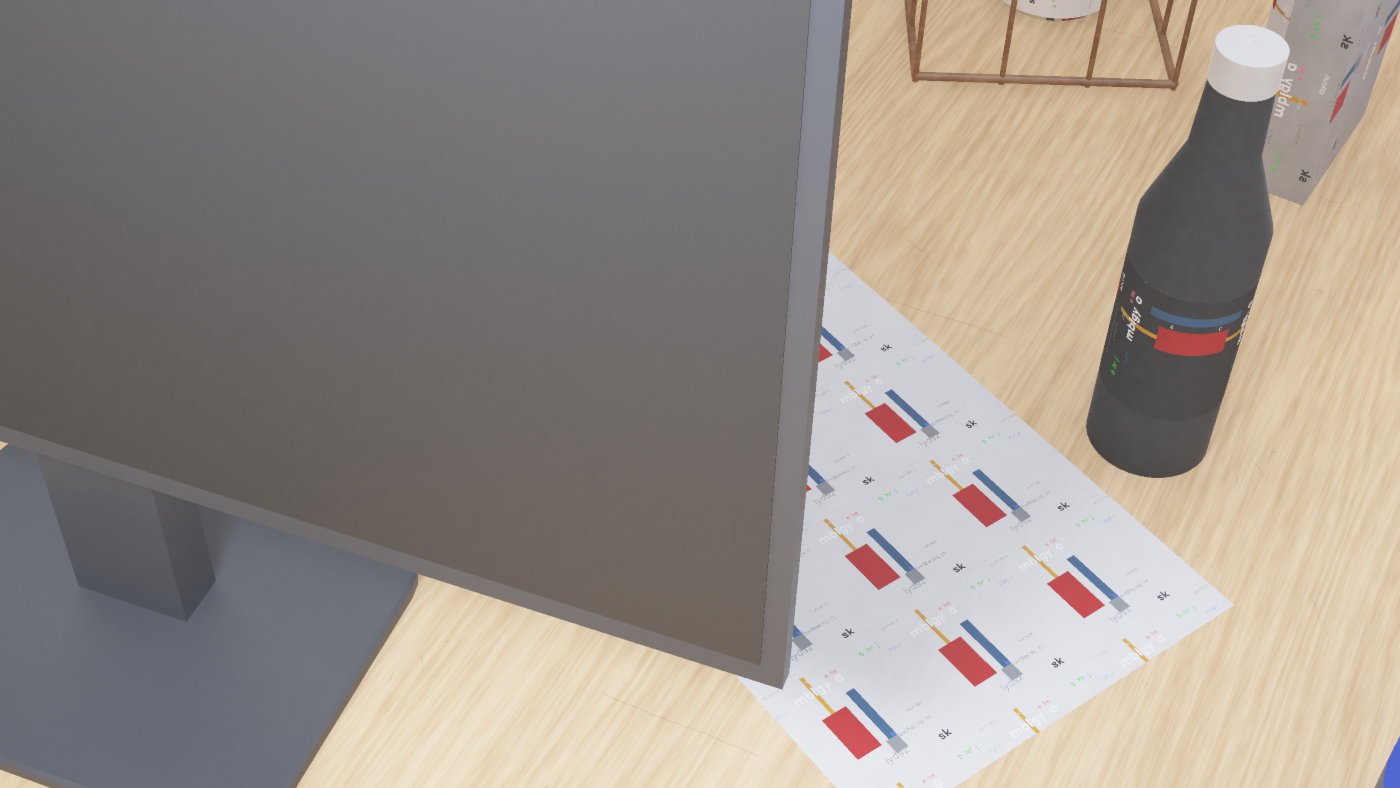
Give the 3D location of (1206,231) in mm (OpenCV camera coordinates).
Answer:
(218, -70, 838)

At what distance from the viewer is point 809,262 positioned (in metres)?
0.566

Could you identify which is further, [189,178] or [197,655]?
[197,655]

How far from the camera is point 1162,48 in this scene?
118.5 centimetres

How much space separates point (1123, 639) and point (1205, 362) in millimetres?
132

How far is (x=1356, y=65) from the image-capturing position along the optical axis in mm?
1047

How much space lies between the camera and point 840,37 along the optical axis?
0.509 meters

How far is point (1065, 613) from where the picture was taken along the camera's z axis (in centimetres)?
88.2

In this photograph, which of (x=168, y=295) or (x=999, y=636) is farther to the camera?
(x=999, y=636)

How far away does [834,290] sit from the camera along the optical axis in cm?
103.1

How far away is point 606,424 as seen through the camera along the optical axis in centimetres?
64.7

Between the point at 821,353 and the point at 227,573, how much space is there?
0.317 metres

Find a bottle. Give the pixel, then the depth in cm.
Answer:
(1191, 271), 84.9 cm

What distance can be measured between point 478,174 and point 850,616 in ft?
1.178

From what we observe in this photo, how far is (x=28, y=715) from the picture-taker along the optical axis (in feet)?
2.684

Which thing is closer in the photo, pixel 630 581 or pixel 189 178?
pixel 189 178

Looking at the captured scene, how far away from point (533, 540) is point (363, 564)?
0.199 meters

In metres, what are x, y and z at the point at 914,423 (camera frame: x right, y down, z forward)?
(0.106, 0.015, 0.964)
